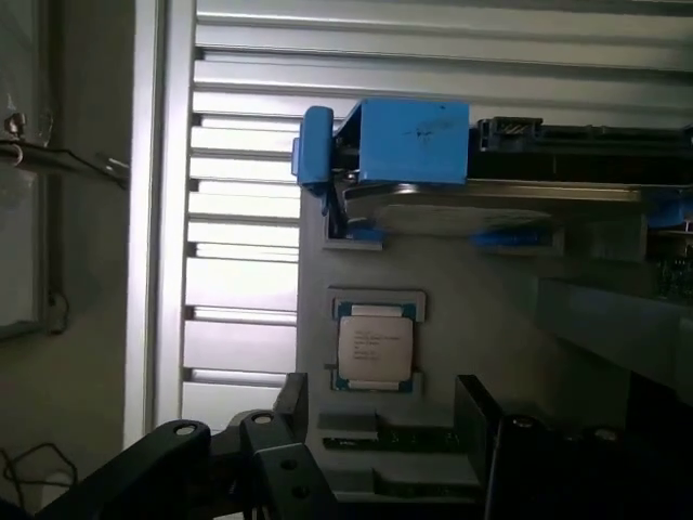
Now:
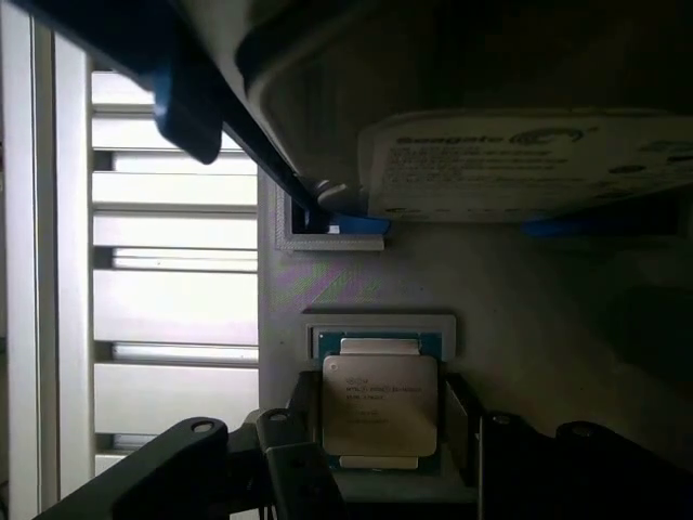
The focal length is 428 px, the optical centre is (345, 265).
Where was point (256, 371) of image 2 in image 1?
[294, 328]
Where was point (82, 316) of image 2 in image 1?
[177, 288]
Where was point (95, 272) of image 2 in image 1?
[188, 259]
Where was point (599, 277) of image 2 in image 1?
[518, 271]
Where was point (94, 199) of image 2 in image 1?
[189, 211]
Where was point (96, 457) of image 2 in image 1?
[184, 384]
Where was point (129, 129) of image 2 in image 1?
[214, 164]
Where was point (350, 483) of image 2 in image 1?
[354, 401]
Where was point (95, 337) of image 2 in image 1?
[186, 303]
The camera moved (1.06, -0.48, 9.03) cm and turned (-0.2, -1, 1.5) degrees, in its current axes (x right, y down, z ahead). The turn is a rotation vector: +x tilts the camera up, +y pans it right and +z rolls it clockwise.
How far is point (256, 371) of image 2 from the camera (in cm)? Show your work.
Same point in image 1: (294, 328)
Lens distortion: small
With the camera's turn undone = (294, 328) rotated by (0.2, 1, -1.5) degrees = (303, 328)
Shift in x = 303 - 256 = 47 px
Pixels from centre = 303 - 345 = -42 px
Depth = (focal length * move right - pixels from centre * move ahead) / shift = (428 * 1.06 - (-42) * 9.03) / 47 = (453.68 - (-379.26)) / 47 = 832.94 / 47 = 17.7 cm
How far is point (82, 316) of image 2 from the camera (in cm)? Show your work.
Same point in image 1: (177, 288)
Lens distortion: small
With the camera's turn undone = (177, 288) rotated by (0.2, 1, -1.5) degrees = (186, 291)
Shift in x = 186 - 82 = 104 px
Pixels from centre = 186 - 345 = -159 px
Depth = (focal length * move right - pixels from centre * move ahead) / shift = (428 * 1.06 - (-159) * 9.03) / 104 = (453.68 - (-1435.77)) / 104 = 1889.45 / 104 = 18.2 cm
